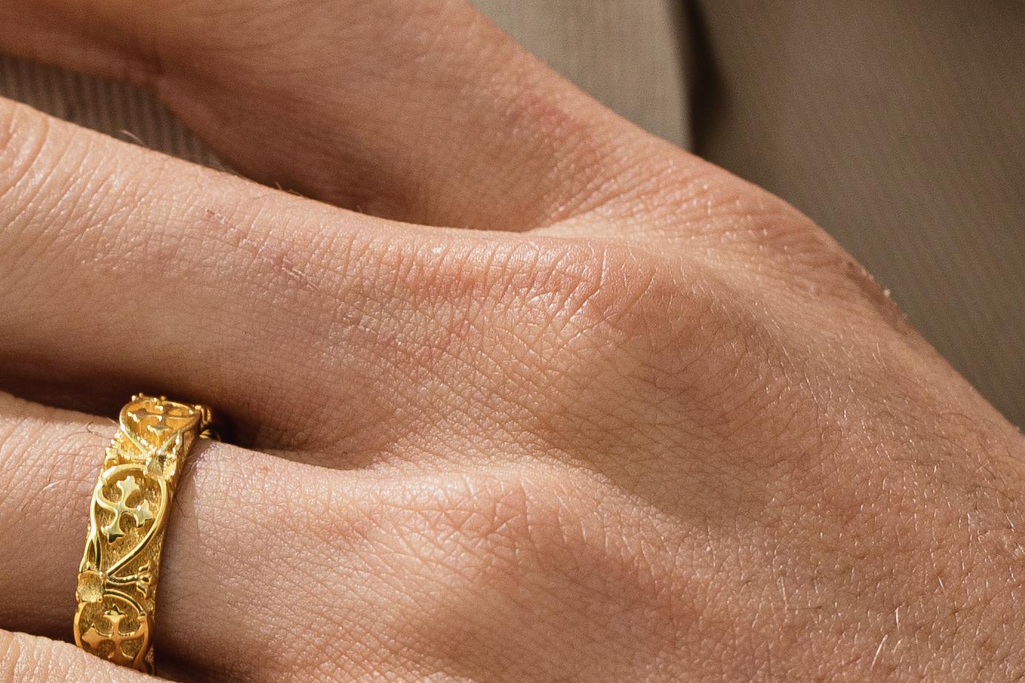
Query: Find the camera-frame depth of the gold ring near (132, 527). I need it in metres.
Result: 0.28 metres or so.
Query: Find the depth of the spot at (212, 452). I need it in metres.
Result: 0.28 metres or so.
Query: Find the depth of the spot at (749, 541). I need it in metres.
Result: 0.28 metres or so.
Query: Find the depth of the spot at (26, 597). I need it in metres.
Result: 0.28 metres or so.
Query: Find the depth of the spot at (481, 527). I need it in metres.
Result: 0.28 metres or so.
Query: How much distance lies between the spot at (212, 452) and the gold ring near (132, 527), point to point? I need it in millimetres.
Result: Looks like 9 millimetres.
